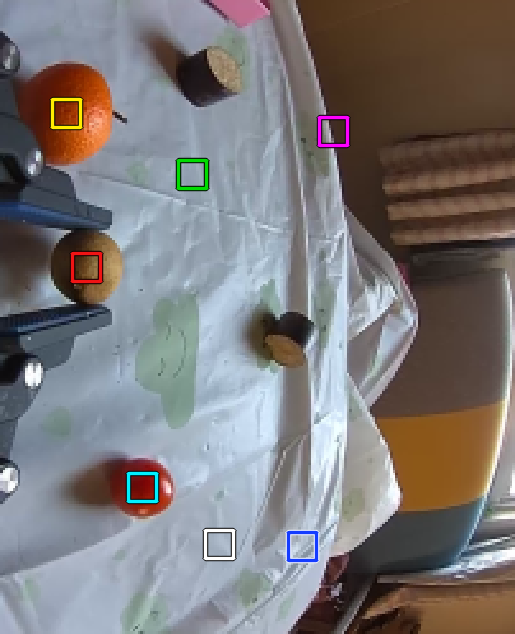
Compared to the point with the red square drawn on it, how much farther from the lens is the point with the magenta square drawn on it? 103.3 cm
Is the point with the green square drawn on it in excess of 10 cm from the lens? Yes
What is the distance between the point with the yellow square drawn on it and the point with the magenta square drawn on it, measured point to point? 125.0 cm
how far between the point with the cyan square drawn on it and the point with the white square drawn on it 12.1 cm
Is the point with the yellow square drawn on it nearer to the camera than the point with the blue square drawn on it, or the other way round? The point with the yellow square drawn on it
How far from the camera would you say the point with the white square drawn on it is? 21.3 cm
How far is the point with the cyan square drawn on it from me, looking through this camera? 13.4 cm
